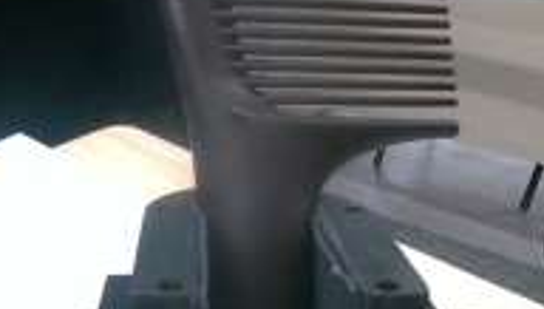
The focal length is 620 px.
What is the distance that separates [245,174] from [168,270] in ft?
0.065

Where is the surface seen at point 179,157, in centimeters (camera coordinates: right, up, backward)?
(-7.6, -0.3, -50.0)

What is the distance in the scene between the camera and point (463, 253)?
1524mm

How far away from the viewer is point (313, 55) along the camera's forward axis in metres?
0.096

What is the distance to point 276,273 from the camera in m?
0.093

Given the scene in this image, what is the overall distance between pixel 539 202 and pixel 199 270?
1.797 m

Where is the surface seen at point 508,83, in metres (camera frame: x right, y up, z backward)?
(0.483, 0.143, -1.355)

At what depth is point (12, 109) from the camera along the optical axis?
712mm

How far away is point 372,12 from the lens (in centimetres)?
9.7

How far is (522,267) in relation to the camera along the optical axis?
147.3 centimetres

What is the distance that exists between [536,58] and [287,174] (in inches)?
52.39

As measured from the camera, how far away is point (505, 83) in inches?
53.58

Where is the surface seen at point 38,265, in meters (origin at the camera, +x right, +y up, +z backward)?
(-0.135, -0.063, -0.338)

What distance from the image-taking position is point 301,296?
9.5cm

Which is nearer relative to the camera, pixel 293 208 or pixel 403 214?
pixel 293 208

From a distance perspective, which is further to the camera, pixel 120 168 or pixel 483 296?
pixel 120 168

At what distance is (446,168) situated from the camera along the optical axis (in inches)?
75.01

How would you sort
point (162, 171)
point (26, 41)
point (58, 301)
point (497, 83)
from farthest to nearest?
point (497, 83) > point (26, 41) > point (162, 171) > point (58, 301)

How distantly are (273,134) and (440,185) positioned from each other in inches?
70.51

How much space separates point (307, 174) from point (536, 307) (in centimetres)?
30.4

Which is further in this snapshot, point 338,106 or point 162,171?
point 162,171

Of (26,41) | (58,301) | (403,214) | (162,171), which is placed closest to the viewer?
(58,301)
